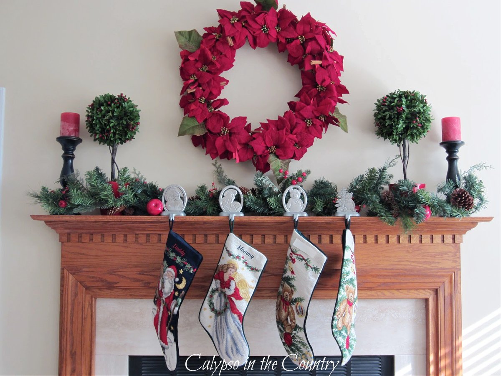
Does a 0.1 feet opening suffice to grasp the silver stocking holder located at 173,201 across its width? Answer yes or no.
no

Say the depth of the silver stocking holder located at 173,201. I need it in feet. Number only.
5.5

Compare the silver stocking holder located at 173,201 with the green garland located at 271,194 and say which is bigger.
green garland

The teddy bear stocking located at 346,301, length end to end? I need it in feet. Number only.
1.5

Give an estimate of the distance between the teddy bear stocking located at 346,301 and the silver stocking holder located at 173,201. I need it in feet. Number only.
2.2

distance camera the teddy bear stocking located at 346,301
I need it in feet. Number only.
5.2

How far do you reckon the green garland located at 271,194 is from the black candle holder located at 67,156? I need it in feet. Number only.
2.4

